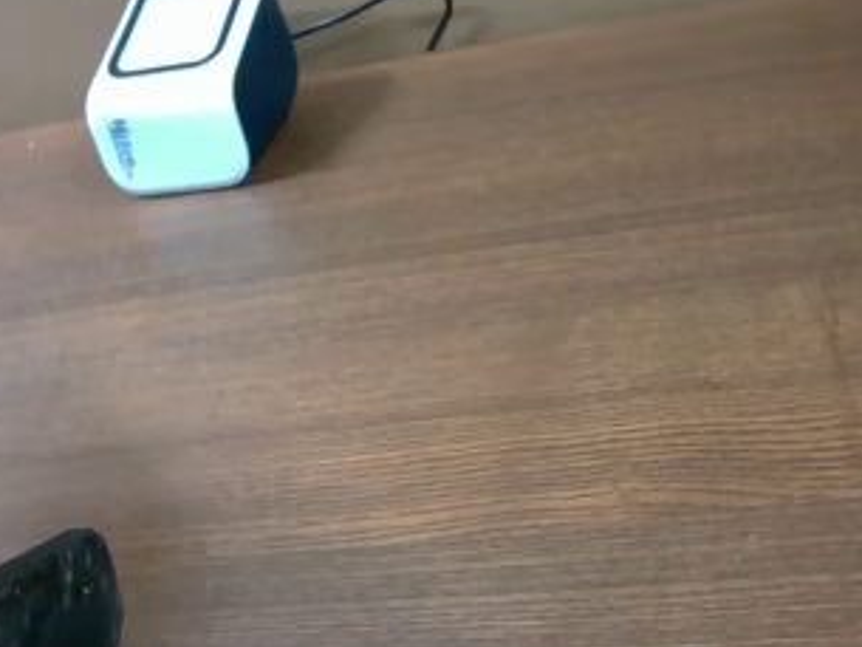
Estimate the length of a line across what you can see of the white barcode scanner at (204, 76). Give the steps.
Real size ≈ 11.1 cm
Edges: (91, 89), (296, 66)
Size in the image = √((296 − 91)² + (89 − 66)²) = 206 px
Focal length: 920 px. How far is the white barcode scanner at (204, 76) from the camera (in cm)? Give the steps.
Depth = focal length × real size / size in the image = 920 × 11.1 / 206 = 49.6 cm
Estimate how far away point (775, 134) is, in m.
0.436
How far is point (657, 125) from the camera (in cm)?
46.4
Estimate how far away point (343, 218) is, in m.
0.451
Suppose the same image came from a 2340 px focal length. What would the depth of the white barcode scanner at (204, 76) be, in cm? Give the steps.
Depth = focal length × real size / size in the image = 2340 × 11.1 / 206 = 126.1 cm
